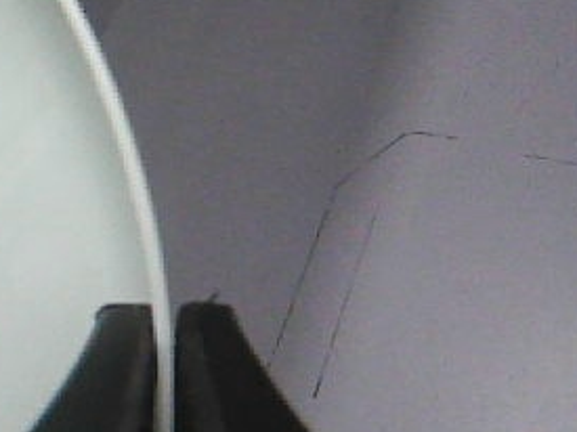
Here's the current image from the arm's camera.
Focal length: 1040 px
How far from the camera would you say the spot at (x=487, y=286) is in meters?
Answer: Approximately 1.215 m
Say how far the spot at (x=454, y=206) is from the spot at (x=487, y=286). Use meters.
Answer: Approximately 0.120 m
At what distance from the camera does the spot at (x=15, y=227) appear in meters?
Answer: Approximately 0.156 m
What is the distance between the camera and the spot at (x=441, y=380) in meters?
Answer: Approximately 1.148 m
Can you tell how far the spot at (x=454, y=206) is from the camera in meters?
Answer: Approximately 1.291 m
Depth estimate for the spot at (x=313, y=384), please. Use meters.
Answer: Approximately 1.158 m
How far off is the spot at (x=328, y=240) from whoever took this picture in meters?
Answer: Approximately 1.277 m
depth from camera for the spot at (x=550, y=422)
Use meters.
Answer: Approximately 1.111 m
